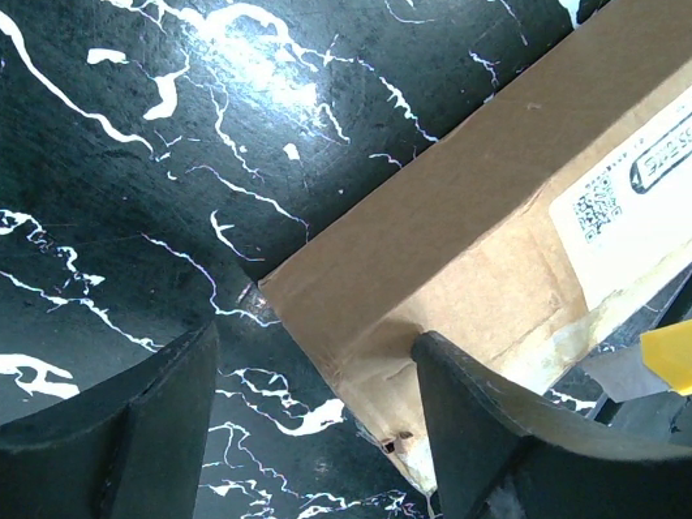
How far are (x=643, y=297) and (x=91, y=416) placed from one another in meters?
0.18

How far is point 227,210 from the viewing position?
18.7 cm

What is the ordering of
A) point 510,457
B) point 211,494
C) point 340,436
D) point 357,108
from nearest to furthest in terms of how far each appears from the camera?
1. point 510,457
2. point 357,108
3. point 211,494
4. point 340,436

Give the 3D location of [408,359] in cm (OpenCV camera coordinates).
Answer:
(1.8, 3.0, 15.1)

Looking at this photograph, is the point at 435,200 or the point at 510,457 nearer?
the point at 510,457

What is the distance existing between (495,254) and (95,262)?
0.13 meters

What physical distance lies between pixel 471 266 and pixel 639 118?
0.07 m

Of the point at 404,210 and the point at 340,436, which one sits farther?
the point at 340,436

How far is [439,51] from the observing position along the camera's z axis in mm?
204

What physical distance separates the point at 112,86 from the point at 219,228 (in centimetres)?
5.9

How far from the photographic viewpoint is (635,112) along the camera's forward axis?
6.23 inches

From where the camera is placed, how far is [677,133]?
166 millimetres

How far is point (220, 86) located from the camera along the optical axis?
0.17 meters

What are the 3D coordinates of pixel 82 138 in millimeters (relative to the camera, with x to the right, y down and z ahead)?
(-85, -39, 160)

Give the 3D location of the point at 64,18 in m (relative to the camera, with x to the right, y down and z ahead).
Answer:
(-0.084, -0.072, 0.149)

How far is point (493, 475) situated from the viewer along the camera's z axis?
3.36 inches

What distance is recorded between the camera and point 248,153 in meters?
0.18

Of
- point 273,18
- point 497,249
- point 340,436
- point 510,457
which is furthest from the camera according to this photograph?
point 340,436

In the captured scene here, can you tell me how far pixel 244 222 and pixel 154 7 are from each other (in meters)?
0.08

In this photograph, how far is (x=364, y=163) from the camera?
0.672ft

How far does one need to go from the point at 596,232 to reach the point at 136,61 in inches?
6.14

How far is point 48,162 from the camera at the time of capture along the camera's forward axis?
158 millimetres
